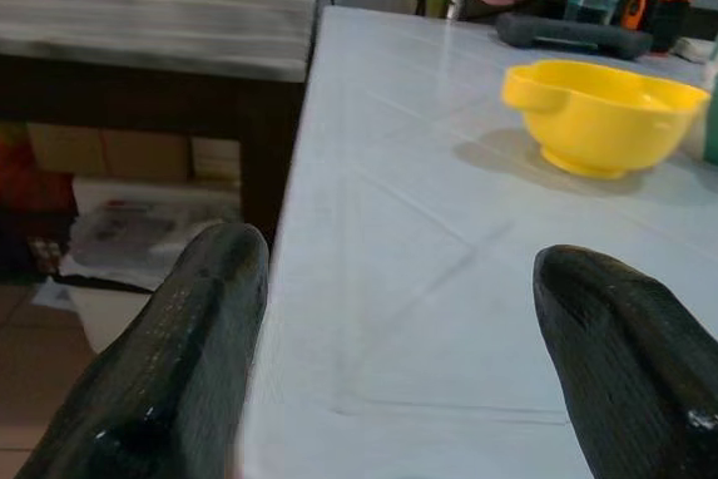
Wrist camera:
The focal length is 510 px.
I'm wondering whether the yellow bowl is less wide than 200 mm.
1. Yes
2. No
1.
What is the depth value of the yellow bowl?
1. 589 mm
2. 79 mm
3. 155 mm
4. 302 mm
4.
